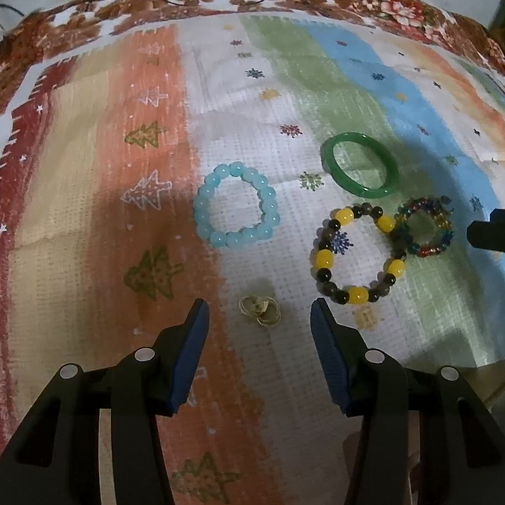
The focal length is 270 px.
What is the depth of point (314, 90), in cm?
27.1
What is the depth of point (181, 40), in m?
0.312
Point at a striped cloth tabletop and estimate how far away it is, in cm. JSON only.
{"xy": [82, 172], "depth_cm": 19.6}
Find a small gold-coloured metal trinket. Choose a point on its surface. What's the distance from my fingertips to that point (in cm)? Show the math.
Where the fingertips would meet: at (258, 310), depth ≈ 13.1 cm
Small gold-coloured metal trinket: at (259, 310), depth ≈ 16.2 cm
Ahead = object depth - fingertip depth = 16.2 - 13.1 = 3.1 cm
Right of the fingertips ≈ 0.1 cm
Down from the fingertips ≈ 0.8 cm
Distance = √(ahead² + right² + down²) = √(3.1² + 0.1² + 0.8²) = 3.2 cm
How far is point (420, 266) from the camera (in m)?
0.186
